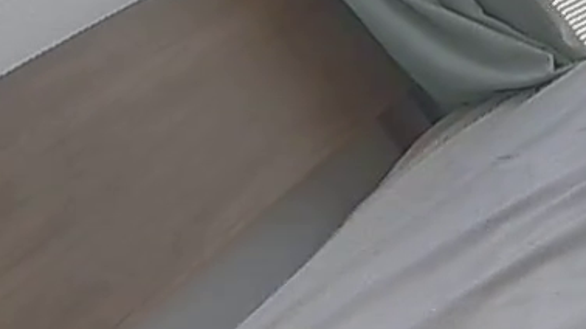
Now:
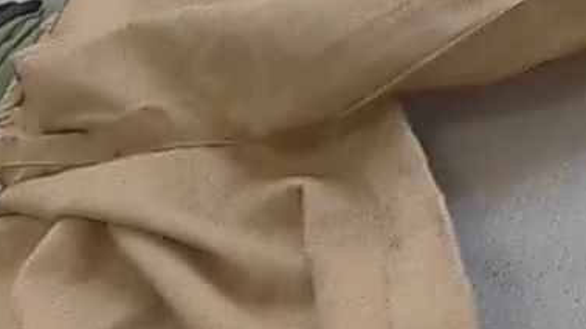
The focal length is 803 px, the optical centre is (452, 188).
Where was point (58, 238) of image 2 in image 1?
out of view
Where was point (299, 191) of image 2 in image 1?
out of view
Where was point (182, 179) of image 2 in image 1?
out of view
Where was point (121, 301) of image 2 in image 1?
out of view
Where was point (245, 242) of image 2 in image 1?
out of view
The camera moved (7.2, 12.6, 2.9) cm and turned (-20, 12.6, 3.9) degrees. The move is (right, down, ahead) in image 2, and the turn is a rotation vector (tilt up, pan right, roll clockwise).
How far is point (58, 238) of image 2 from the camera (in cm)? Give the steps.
Same point in image 1: out of view, so can't triangulate
Depth ~ 24.8 cm
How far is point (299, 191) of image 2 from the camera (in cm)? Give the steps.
Same point in image 1: out of view, so can't triangulate
Depth ~ 21.3 cm
